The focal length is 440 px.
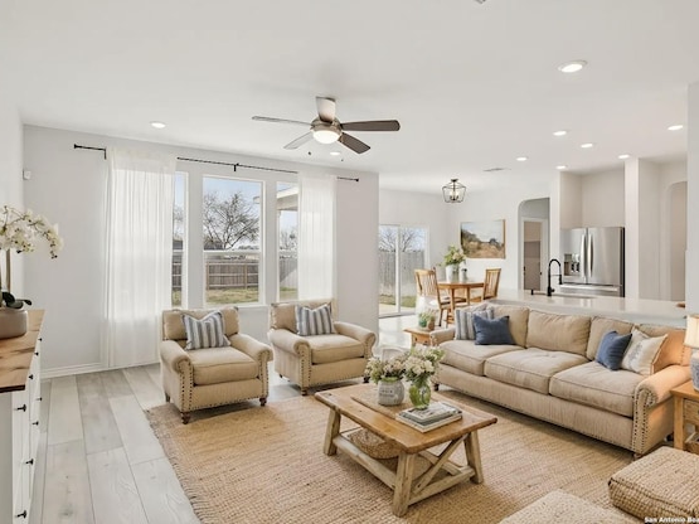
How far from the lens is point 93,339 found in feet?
16.3

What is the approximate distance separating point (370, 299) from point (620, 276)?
360 cm

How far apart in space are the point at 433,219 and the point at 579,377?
6.75 m

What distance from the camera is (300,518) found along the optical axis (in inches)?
91.5

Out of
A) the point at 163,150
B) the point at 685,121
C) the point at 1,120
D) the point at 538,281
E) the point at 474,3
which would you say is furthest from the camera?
the point at 538,281

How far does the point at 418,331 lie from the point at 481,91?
2.79 m

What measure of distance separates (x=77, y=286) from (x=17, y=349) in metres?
3.18

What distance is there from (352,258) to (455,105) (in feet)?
10.6

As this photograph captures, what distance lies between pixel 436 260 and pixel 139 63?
24.9 feet

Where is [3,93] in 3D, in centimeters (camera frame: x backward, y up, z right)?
(-338, 128, -264)

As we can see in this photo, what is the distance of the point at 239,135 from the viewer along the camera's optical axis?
16.2ft

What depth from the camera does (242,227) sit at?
6.05m

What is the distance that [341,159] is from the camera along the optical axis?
20.0 ft

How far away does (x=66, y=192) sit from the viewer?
15.8 feet

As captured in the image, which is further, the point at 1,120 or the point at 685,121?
the point at 685,121

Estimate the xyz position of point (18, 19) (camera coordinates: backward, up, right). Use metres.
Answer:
(-2.58, 1.41, -1.92)

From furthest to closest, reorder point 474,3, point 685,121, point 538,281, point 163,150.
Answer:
point 538,281 → point 163,150 → point 685,121 → point 474,3

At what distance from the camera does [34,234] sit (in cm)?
239

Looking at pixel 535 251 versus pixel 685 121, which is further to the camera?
pixel 535 251

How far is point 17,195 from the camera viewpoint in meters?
4.15

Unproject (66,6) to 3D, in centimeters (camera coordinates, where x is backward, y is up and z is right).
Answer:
(-245, 141, -157)

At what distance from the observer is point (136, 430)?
3.43m
